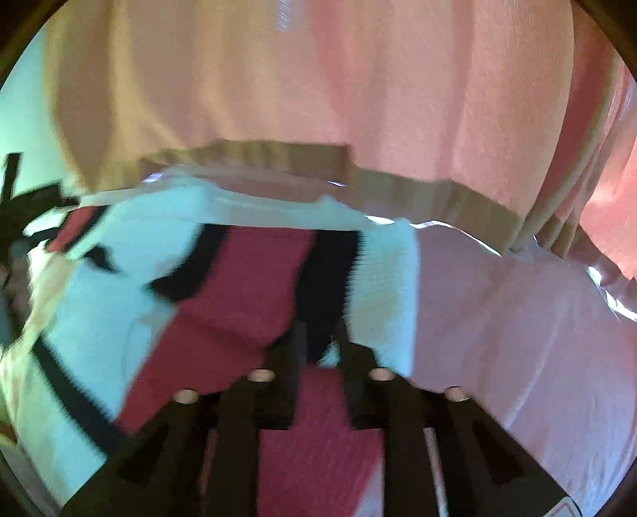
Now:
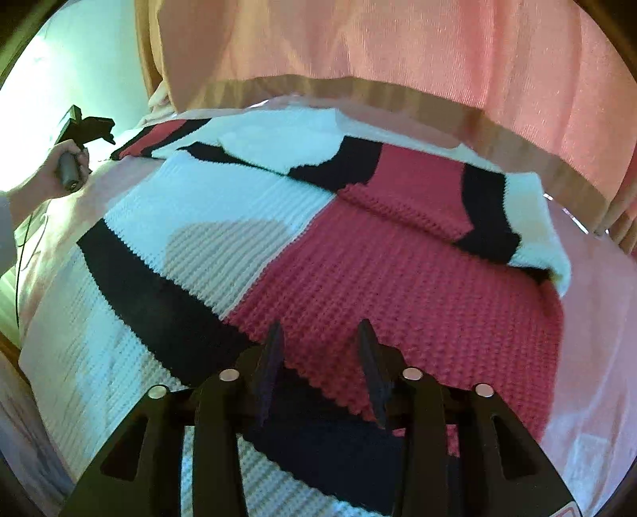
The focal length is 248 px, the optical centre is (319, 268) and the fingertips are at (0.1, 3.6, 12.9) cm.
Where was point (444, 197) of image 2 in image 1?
[271, 293]
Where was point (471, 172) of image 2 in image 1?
[322, 240]
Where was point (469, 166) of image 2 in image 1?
[320, 232]
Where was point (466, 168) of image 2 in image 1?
[315, 238]
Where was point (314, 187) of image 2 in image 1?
[162, 298]
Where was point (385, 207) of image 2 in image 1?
[212, 318]
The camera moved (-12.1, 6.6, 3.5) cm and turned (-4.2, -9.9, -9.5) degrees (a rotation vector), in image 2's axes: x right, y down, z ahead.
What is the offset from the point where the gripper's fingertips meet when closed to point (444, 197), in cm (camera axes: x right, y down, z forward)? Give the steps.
In image 1: (271, 293)
Lens distortion: too large to triangulate
Estimated depth ≈ 20.2 cm
Right of the camera ≈ 11.6 cm
Down from the camera ≈ -6.6 cm
Offset = (right, down, depth) - fingertips = (11.6, -6.6, 20.2) - (0.1, 3.6, 12.9) = (11.5, -10.2, 7.3) cm
Is that point where the fingertips would close? no
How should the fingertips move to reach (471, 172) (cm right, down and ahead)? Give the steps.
In image 1: (322, 240)
Lens distortion: too large to triangulate
Estimated depth ≈ 23.2 cm
Right of the camera ≈ 17.8 cm
Down from the camera ≈ -11.2 cm
Offset = (right, down, depth) - fingertips = (17.8, -11.2, 23.2) - (0.1, 3.6, 12.9) = (17.7, -14.8, 10.3) cm
Is that point where the fingertips would close? no
